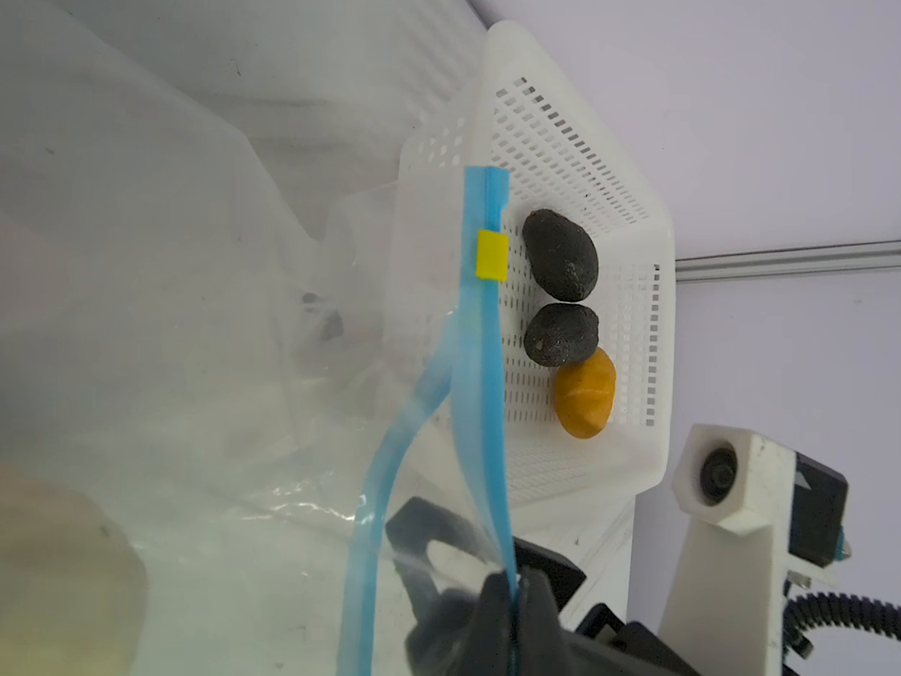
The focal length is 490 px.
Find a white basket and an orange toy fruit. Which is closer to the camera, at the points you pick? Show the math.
White basket: pixel (517, 122), depth: about 33.6 cm
Orange toy fruit: pixel (584, 383), depth: about 47.6 cm
Comparison: 33.6 < 47.6
Closer to the camera: white basket
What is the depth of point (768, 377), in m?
0.734
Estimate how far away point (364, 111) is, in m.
0.310
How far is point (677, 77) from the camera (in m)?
0.467
